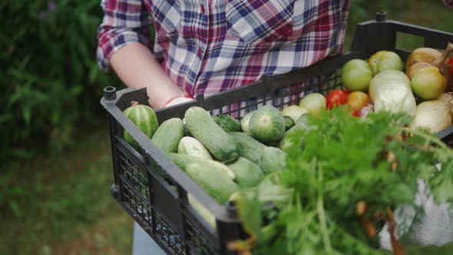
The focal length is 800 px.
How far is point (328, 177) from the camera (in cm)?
106.4
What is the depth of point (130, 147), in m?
1.283
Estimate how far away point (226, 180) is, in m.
1.181
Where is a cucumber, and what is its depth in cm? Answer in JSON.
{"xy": [202, 161], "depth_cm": 122.3}
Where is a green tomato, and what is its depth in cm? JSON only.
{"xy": [385, 61], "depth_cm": 153.8}
